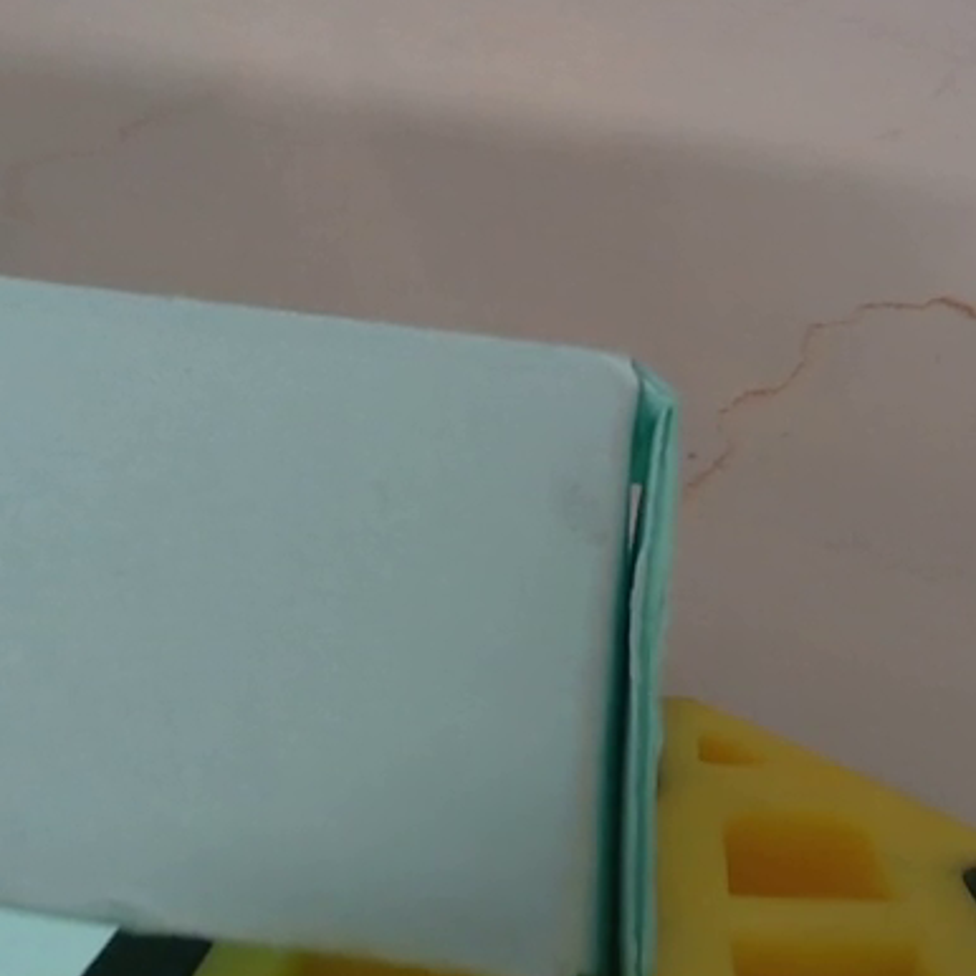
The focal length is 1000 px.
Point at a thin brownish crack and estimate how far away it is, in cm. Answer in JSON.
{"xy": [946, 302], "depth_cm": 17.8}
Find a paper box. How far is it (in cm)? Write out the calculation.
Location: (233, 623)
Edge pixels: (176, 932), (255, 312)
Size in the image = sqrt((255 - 176)^2 + (932 - 312)^2) = 625 px
Actual size: about 3.8 cm
Depth = focal length * actual size / size in the image = 1000 * 3.8 / 625 = 6.1 cm
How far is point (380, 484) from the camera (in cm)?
6.3
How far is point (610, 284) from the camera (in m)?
0.179
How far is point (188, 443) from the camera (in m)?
0.064
